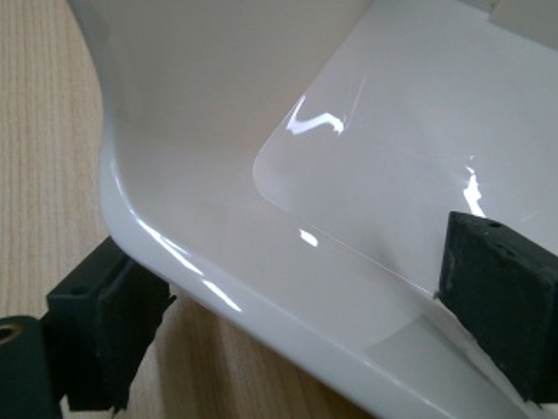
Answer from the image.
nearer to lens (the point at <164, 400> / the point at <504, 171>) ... The point at <164, 400>
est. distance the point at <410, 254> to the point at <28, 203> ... 13 centimetres
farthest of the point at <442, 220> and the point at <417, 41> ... The point at <417, 41>
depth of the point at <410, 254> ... 12 centimetres
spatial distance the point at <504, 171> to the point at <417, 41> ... 7 centimetres
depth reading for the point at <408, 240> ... 12 centimetres
